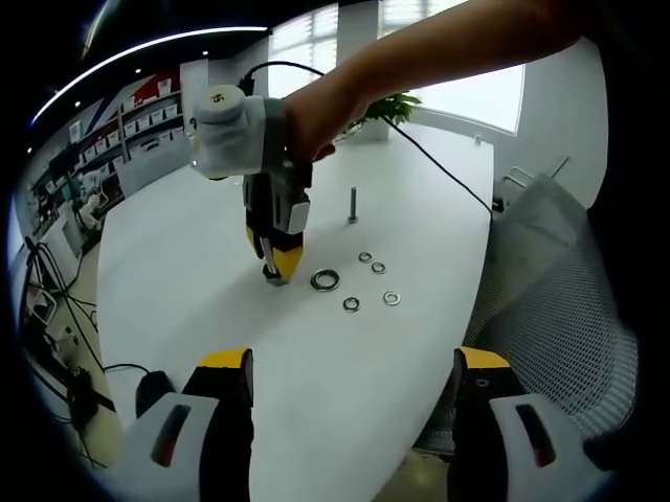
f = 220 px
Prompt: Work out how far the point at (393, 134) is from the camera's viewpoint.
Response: Somewhere near 113.5 cm.

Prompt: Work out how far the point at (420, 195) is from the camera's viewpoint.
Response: Somewhere near 48.1 cm.

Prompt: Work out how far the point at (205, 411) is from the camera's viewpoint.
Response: Somewhere near 5.1 cm.

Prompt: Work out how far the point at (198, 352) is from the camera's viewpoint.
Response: Somewhere near 18.3 cm.

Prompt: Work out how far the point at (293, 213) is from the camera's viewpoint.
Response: Somewhere near 19.2 cm.

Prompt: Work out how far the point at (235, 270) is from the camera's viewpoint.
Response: Somewhere near 28.2 cm.

